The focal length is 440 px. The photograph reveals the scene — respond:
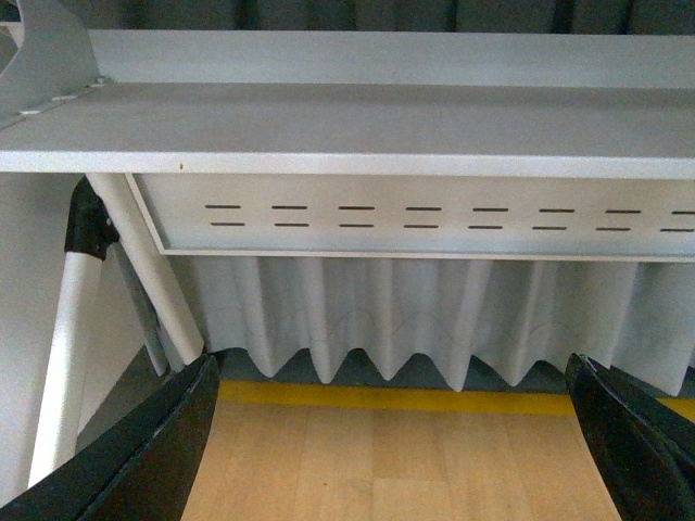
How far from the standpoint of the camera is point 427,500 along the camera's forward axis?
2.104ft

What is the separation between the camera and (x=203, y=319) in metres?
0.769

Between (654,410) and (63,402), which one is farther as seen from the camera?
(63,402)

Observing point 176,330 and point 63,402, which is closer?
point 63,402

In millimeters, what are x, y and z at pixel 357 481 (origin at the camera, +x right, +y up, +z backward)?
(17, -331, -666)

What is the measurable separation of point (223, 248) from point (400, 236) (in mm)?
237

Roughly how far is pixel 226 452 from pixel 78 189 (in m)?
0.458

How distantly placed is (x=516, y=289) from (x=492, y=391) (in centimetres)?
19.4

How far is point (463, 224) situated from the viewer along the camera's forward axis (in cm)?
56.7

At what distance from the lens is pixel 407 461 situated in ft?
2.278

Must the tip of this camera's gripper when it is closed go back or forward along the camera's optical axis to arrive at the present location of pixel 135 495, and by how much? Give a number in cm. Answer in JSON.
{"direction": "back", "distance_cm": 3.3}

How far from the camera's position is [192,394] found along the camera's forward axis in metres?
0.085

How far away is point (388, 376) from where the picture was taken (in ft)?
2.653

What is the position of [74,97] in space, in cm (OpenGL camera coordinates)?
(-29.4, 18.3, -46.2)

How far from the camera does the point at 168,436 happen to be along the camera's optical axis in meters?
0.077

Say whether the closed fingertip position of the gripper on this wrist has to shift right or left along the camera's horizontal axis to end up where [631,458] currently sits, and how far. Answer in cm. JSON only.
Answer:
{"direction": "right", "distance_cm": 4.3}

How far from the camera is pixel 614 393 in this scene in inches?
3.25

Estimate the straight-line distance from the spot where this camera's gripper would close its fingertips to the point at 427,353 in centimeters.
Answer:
73.8

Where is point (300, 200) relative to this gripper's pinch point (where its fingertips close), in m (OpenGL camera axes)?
(-0.068, 0.105, -0.442)

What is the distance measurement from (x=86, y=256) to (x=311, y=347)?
0.385 metres

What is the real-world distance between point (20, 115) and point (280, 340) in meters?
0.515

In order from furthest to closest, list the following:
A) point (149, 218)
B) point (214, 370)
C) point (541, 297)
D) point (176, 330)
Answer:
1. point (541, 297)
2. point (176, 330)
3. point (149, 218)
4. point (214, 370)

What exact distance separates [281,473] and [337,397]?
0.161 meters

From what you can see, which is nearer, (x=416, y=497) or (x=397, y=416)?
(x=416, y=497)

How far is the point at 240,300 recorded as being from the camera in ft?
2.405

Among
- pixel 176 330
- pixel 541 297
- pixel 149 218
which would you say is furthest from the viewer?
pixel 541 297

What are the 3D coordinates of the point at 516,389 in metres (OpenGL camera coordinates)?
(0.308, -0.223, -0.785)
